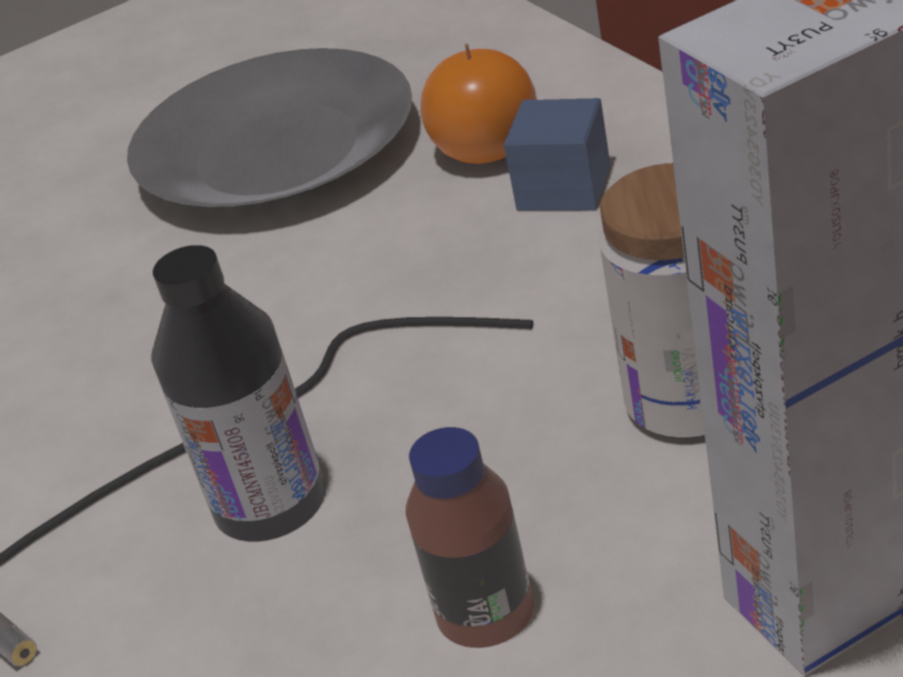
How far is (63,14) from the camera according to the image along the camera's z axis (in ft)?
11.101

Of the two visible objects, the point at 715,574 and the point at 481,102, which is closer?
the point at 715,574

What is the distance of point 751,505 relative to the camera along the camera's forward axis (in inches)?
24.84

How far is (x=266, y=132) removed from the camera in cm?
109.1

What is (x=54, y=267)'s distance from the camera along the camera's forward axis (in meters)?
1.014

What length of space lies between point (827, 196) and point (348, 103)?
61.5 centimetres

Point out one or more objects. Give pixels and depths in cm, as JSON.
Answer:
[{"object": "bottle", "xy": [467, 541], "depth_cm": 66.3}, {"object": "block", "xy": [558, 154], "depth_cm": 93.1}]

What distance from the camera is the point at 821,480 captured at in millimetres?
599

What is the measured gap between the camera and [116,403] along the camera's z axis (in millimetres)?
892

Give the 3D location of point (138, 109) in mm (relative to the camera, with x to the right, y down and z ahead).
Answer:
(-229, -168, 1160)

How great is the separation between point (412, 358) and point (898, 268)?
36.3 centimetres

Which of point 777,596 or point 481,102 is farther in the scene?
point 481,102

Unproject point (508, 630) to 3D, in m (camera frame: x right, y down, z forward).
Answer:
(0.025, 0.130, 0.702)

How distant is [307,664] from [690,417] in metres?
0.218

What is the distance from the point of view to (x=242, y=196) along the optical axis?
3.381 feet

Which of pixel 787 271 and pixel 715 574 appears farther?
pixel 715 574

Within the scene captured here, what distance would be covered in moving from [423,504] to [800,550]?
0.512 ft

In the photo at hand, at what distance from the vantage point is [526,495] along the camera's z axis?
774mm
